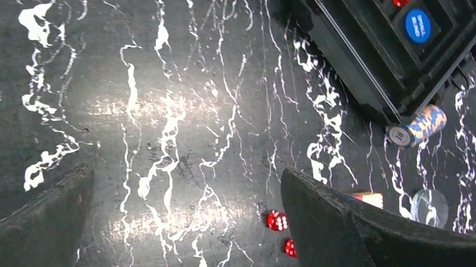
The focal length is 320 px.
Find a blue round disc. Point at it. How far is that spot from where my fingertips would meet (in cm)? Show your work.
Where the fingertips would meet: pixel (186, 171), depth ≈ 14.9 cm
Blue round disc: pixel (418, 28), depth ≈ 44.8 cm
Forward = object depth − fingertip depth = 44.8 − 14.9 = 29.9 cm
Right of the fingertips ≈ 33.0 cm
Down from the fingertips ≈ -17.0 cm
Distance = √(forward² + right² + down²) = √(29.9² + 33.0² + (-17.0)²) = 47.7 cm
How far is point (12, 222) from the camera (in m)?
0.08
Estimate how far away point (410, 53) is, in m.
0.42
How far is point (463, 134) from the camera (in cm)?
48.9
